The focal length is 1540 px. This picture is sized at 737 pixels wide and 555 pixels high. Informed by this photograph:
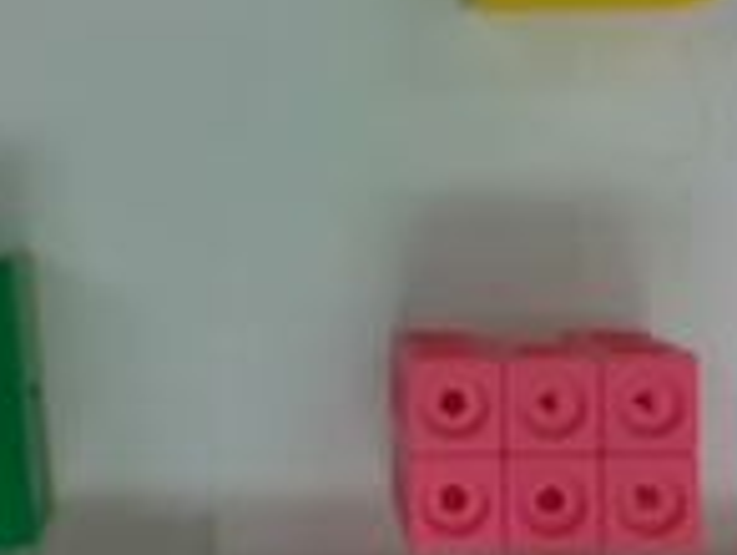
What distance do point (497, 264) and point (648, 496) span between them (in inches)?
2.41

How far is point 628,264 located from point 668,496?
56 mm

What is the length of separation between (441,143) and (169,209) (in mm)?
63

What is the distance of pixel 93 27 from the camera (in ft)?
1.114

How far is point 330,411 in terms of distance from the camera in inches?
13.84

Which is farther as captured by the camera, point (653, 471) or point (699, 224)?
point (699, 224)

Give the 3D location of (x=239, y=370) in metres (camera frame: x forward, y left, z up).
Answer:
(0.349, 0.029, -0.021)

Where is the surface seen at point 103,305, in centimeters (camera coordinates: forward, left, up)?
(34.6, 5.9, -0.6)

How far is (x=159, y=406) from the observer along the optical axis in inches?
13.74

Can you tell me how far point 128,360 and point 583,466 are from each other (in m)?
0.103

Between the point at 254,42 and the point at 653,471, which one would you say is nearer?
the point at 653,471

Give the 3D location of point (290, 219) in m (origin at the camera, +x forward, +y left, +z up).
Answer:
(0.347, 0.018, 0.013)

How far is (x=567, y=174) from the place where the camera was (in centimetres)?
35.0

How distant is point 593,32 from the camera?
0.347 m

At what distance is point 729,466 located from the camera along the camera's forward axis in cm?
35.9

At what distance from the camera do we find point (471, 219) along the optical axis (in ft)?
1.146

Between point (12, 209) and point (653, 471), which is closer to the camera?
point (653, 471)

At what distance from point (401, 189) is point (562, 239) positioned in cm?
3.8

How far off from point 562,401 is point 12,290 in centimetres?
11.5

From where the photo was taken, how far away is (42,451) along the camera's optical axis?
13.32 inches

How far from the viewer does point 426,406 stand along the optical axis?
12.49 inches
